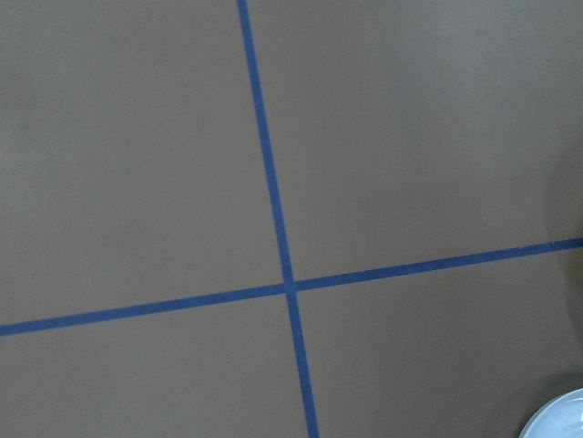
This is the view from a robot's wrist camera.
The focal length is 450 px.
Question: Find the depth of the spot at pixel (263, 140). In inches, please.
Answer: 17.5 in

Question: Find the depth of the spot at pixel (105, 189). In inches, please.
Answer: 17.1 in

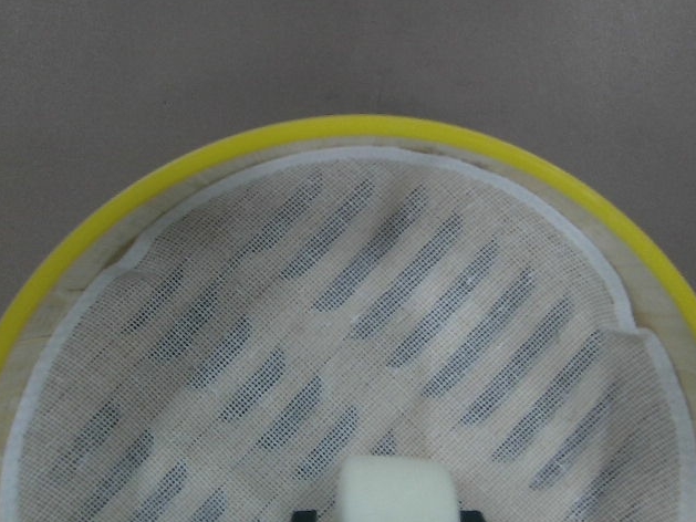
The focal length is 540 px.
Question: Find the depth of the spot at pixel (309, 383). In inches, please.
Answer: 7.1 in

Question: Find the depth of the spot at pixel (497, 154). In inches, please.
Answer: 5.9 in

